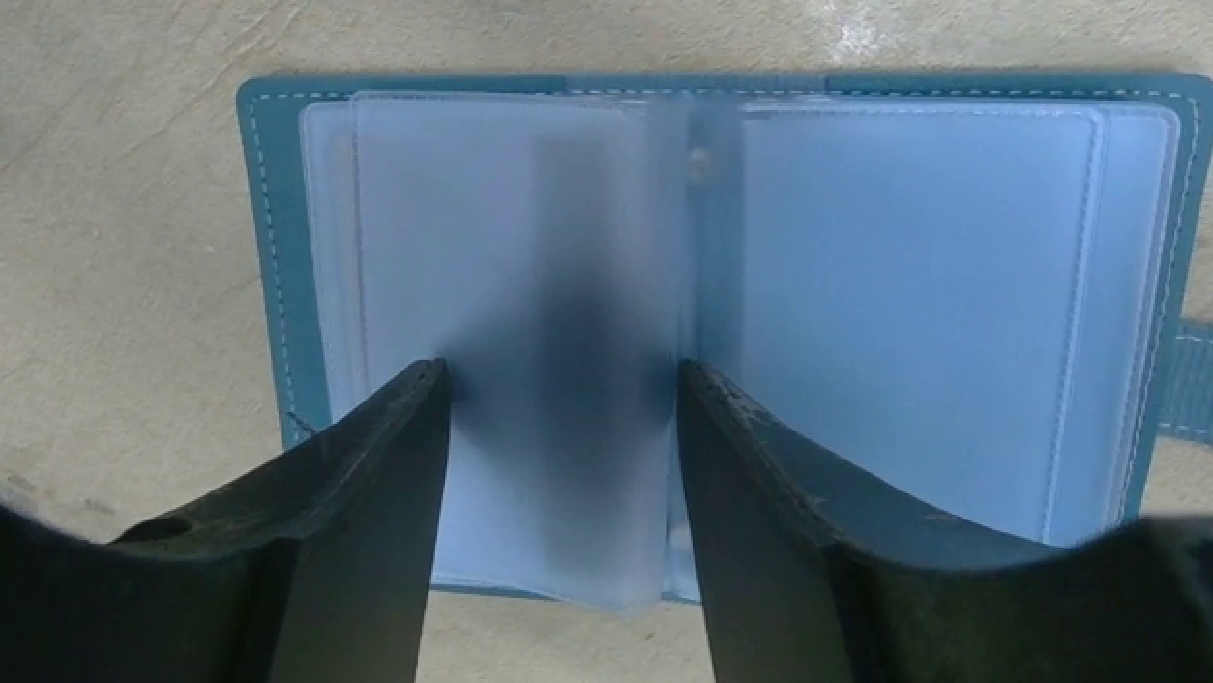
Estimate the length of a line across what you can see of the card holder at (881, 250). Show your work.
Actual size ≈ 13.9 cm
Edges: (324, 350), (1148, 350)
Apparent size = 1148 - 324 = 824 px
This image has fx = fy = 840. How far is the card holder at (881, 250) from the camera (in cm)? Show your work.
Depth = focal length · actual size / apparent size = 840 · 13.9 / 824 = 14.2 cm
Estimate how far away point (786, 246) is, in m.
0.137
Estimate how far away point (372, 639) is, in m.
0.081
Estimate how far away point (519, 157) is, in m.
0.139
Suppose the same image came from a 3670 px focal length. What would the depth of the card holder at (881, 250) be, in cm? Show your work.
Depth = focal length · actual size / apparent size = 3670 · 13.9 / 824 = 61.9 cm
